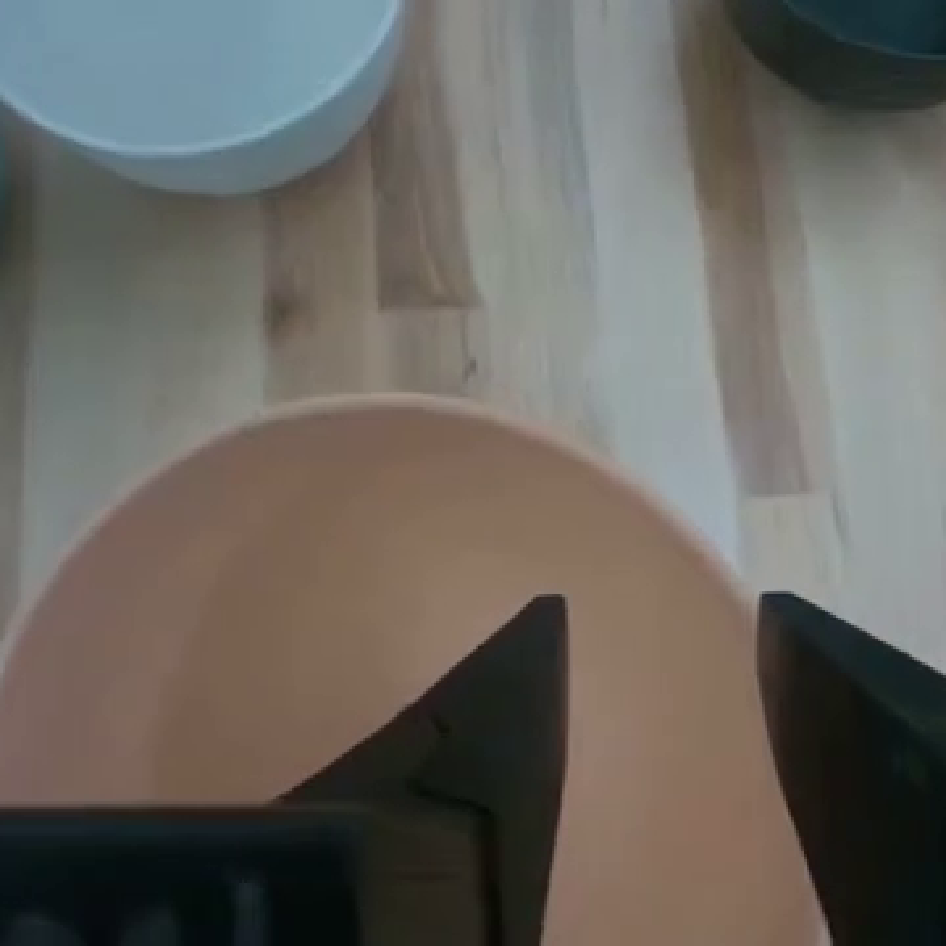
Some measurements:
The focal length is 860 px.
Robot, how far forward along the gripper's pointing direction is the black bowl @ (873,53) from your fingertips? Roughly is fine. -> Approx. 9 in
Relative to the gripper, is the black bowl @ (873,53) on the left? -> No
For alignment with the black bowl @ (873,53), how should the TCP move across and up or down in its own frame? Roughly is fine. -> Right: 4 in; up: 4 in
